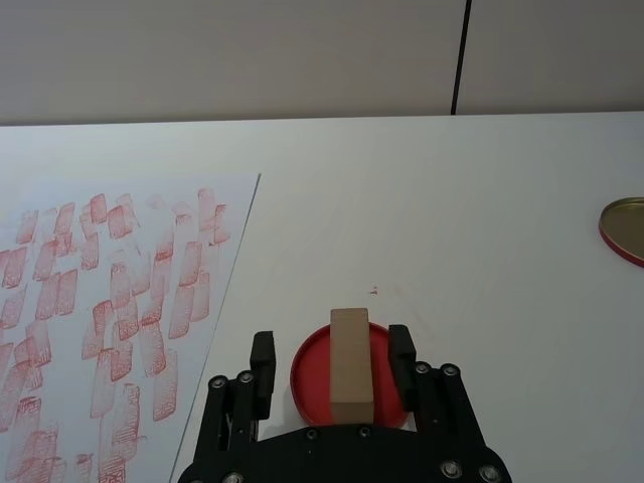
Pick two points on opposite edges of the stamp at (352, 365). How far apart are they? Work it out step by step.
Actual size: about 1.7 cm
Edge pixels: (330, 365), (370, 365)
Size in pixels = 370 - 330 = 40 px
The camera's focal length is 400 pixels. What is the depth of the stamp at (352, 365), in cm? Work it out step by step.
Depth = focal length * actual size / size in pixels = 400 * 1.7 / 40 = 17.0 cm
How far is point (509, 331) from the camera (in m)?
0.222
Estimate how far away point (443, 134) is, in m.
0.352
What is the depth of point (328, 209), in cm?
30.2
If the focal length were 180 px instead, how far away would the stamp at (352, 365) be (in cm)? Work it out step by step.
Depth = focal length * actual size / size in pixels = 180 * 1.7 / 40 = 7.7 cm
